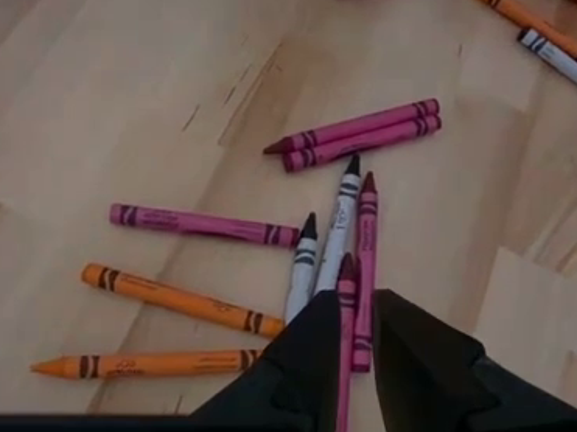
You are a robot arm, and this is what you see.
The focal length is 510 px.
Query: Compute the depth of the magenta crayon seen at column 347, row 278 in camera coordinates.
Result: 0.22 meters
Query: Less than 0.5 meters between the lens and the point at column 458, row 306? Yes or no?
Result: Yes
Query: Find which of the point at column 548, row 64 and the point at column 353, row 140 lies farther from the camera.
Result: The point at column 548, row 64
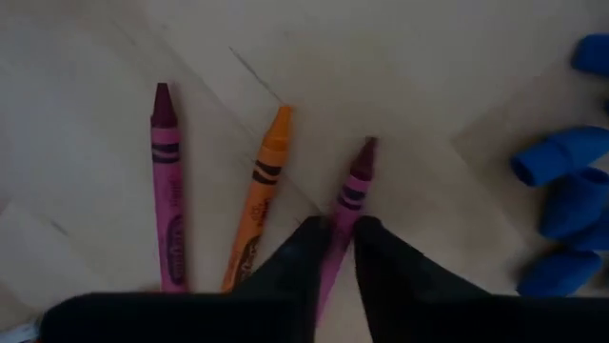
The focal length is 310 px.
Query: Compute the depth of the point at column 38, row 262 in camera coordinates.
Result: 0.12 meters
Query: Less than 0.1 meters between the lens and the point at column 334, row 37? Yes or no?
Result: Yes
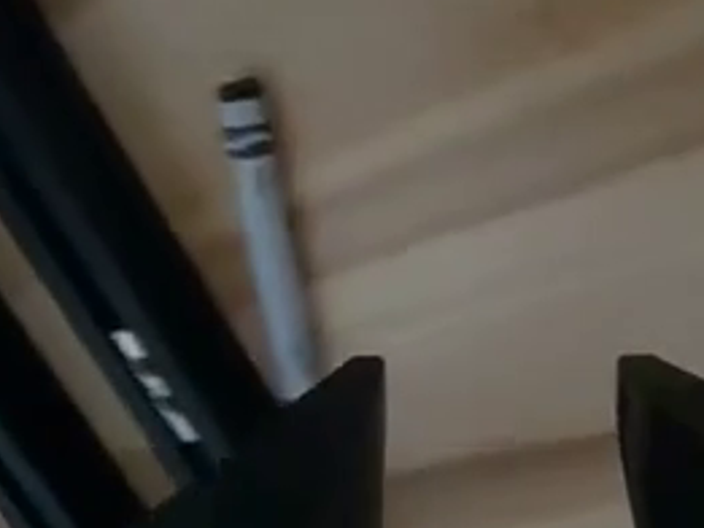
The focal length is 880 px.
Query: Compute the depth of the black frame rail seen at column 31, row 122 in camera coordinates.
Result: 0.17 meters
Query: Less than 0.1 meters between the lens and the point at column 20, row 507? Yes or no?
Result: No
